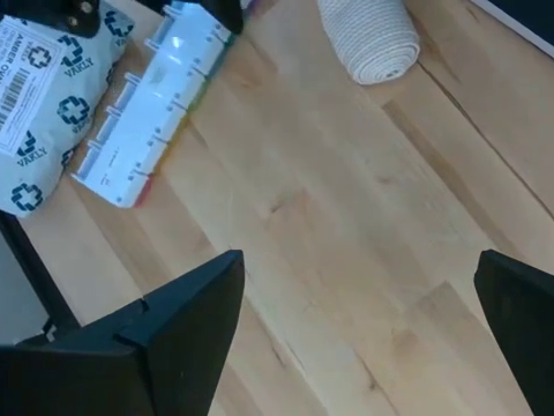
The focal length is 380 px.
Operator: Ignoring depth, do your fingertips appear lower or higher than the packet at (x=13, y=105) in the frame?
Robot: lower
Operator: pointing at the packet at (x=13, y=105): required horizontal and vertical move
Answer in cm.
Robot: left by 27.2 cm, then up by 2.9 cm
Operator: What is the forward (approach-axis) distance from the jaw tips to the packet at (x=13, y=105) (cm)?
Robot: 21.5 cm
